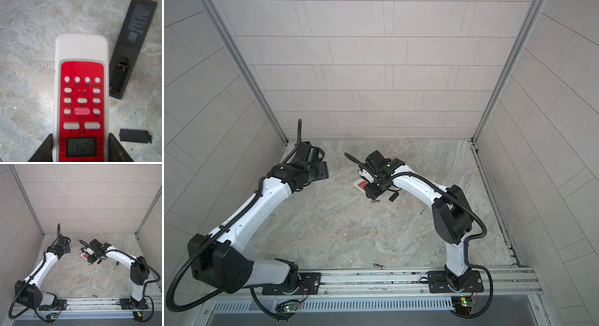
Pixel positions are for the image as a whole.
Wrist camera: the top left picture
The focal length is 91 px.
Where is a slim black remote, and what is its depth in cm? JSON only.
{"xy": [133, 46], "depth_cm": 16.9}
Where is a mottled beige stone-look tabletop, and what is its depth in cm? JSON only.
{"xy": [9, 56], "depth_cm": 22.9}
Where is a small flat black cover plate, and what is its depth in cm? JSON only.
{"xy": [134, 136], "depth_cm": 18.6}
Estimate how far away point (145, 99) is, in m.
0.181
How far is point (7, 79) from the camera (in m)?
0.234
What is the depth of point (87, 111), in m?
0.082
